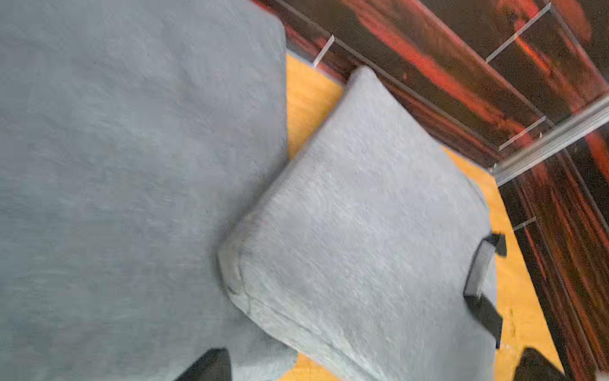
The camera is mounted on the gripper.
[request] Compute the depth difference, the point at column 135, row 177 minus the point at column 171, row 350.
[reply] ~30 mm
[request] I need to know which of the point at column 380, row 245 and the point at column 427, row 30 is farther from the camera.
[reply] the point at column 427, row 30
[request] What's the depth of the point at column 491, row 23 in this frame?
[reply] ~423 mm
[request] is the point at column 266, row 346 more distant from the lens than the point at column 288, row 80
Write 1 for yes and 0 for no.
[reply] 0
[request] The point at column 380, row 245 and the point at column 135, row 177: distance?
[reply] ~198 mm
